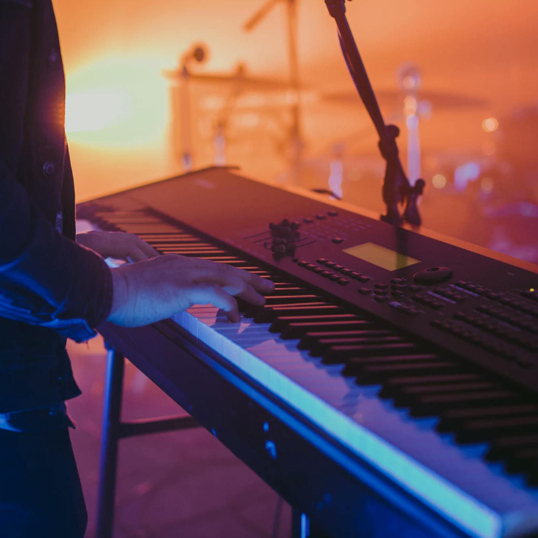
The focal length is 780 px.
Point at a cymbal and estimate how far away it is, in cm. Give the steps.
Position in the image: (398, 96)
Edges: (322, 96), (488, 103)
Span in the image = sqrt((488 - 322)**2 + (103 - 96)**2) = 166 px
True span ~ 53.6 cm
Distance from the camera = focal length * true span / span in the image = 780 * 53.6 / 166 = 251.9 cm
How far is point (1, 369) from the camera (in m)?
0.637
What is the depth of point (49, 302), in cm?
60.4
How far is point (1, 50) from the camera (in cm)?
61.0
